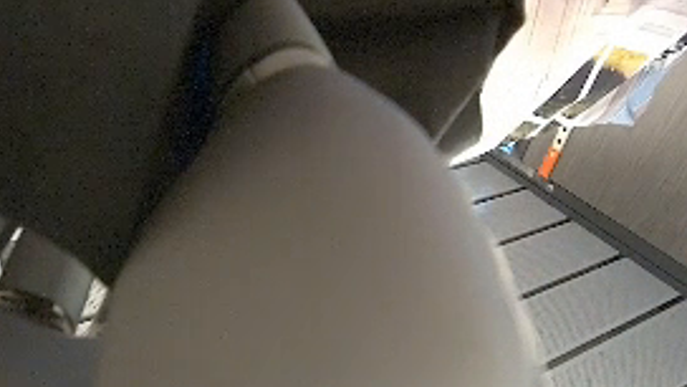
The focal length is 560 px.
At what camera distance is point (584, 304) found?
77.85 inches

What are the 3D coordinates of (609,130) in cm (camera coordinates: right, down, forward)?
(86.2, -19.9, 222.1)

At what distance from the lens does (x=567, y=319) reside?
1.90 meters

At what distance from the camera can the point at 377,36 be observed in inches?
5.61

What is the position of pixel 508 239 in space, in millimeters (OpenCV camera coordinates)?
(539, 147, 2165)

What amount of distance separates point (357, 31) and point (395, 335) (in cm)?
9.8

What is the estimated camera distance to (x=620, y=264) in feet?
7.21

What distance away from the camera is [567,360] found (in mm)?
1772

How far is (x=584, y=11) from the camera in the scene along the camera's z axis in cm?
84.7

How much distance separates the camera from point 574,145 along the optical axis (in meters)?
2.33

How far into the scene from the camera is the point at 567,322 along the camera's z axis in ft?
6.20

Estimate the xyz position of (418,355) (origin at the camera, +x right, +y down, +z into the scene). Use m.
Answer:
(0.006, 0.014, 0.057)

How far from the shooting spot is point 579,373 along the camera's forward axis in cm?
174.4
